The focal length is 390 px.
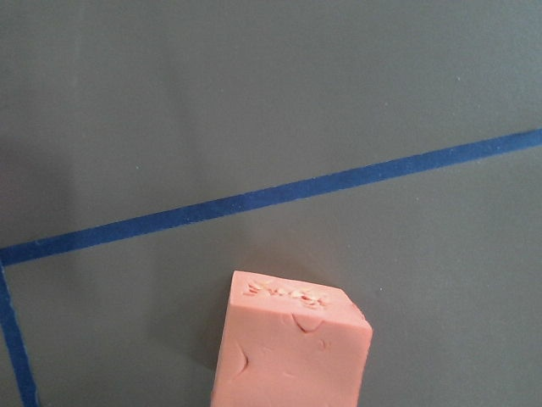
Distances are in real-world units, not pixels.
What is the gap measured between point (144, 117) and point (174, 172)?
1.30 inches

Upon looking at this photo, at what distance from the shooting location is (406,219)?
0.22m

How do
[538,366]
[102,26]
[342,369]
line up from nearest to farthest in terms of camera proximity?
[342,369], [102,26], [538,366]

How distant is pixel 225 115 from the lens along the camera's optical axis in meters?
0.21

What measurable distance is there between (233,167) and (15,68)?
123mm

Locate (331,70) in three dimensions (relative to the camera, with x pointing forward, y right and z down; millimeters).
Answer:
(212, 33, -72)

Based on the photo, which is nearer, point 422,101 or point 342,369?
point 342,369

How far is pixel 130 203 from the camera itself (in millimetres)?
211

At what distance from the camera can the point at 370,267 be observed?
0.726ft

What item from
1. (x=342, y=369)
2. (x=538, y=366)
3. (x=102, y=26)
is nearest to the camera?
(x=342, y=369)

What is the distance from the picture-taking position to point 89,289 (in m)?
0.21

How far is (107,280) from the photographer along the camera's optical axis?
21.3 cm

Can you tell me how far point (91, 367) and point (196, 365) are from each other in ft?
0.19

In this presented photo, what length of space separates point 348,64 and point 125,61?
11.8cm

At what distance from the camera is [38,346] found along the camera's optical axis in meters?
0.21

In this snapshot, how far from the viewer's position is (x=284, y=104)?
0.21 m

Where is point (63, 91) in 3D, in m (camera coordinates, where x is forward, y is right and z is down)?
(0.205, -0.109, -0.059)

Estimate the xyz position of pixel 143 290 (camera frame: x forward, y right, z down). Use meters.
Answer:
(0.215, -0.070, 0.047)

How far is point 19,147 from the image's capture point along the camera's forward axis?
20.6 cm

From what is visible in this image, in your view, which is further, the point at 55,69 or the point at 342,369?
the point at 55,69

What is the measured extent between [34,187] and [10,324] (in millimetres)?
76

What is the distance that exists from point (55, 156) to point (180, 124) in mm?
68
